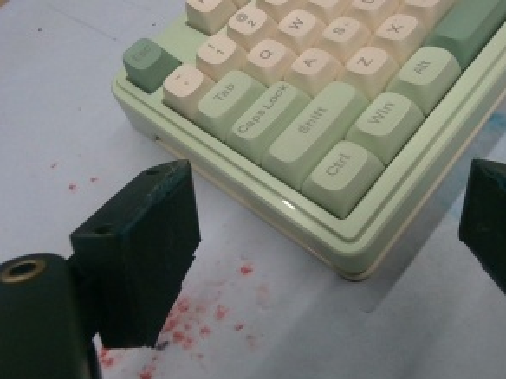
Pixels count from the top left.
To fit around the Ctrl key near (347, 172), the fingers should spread 0.022 m.
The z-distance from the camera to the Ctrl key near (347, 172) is 0.116 m.
